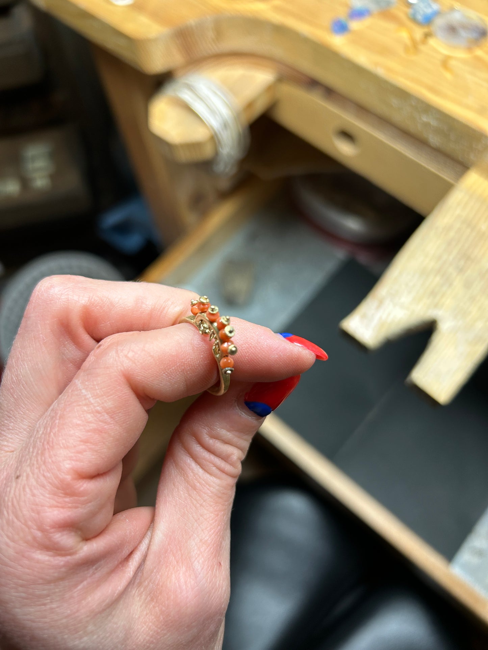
- lens-to-white wire coil distance: 39.3 cm
- estimated depth of the wooden support bracket seen at (x=192, y=126): 39.7 cm
- the surface at (x=51, y=494) observed depth: 29.2 cm
- distance camera to the surface at (x=363, y=93): 38.1 cm
